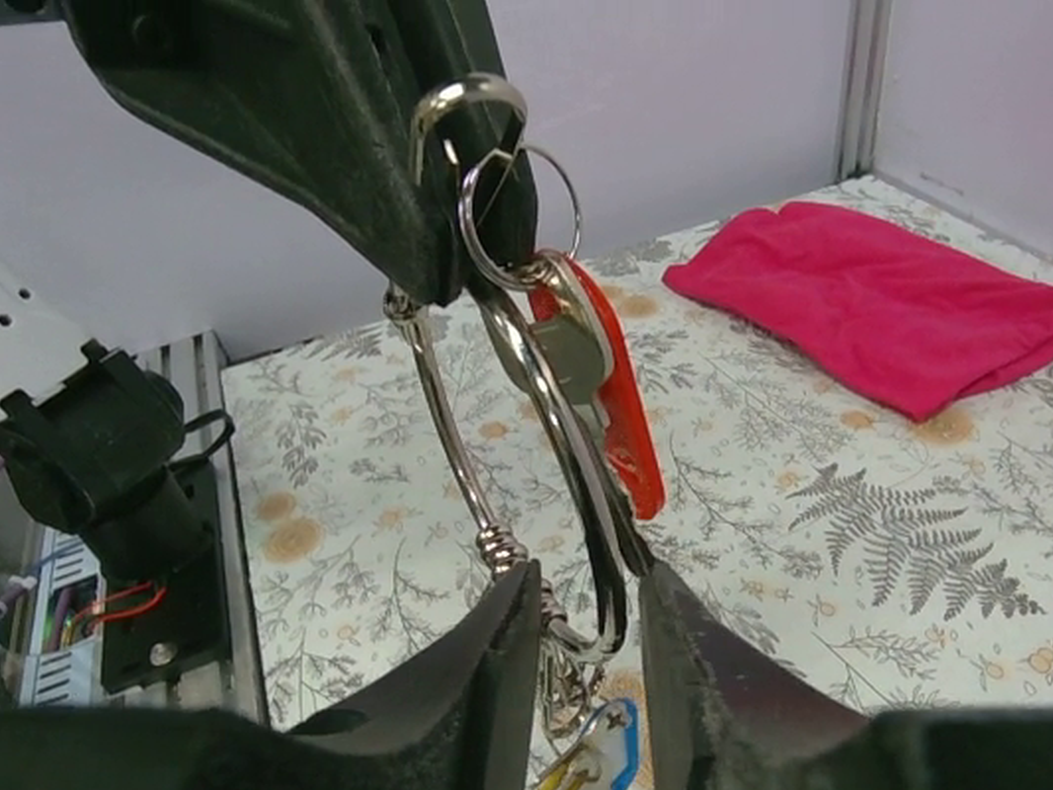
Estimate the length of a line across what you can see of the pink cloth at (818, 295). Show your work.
Physical size ~ 30.5 cm
Edge pixels: (692, 258), (1050, 365)
Apparent size = sqrt((1050 - 692)**2 + (365 - 258)**2) = 374 px
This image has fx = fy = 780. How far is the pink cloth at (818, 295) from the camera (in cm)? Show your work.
Depth = focal length * physical size / apparent size = 780 * 30.5 / 374 = 63.6 cm
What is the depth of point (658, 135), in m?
0.793
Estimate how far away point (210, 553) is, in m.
0.500
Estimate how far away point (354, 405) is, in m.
0.622
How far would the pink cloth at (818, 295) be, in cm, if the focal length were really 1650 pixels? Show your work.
Depth = focal length * physical size / apparent size = 1650 * 30.5 / 374 = 134.6 cm
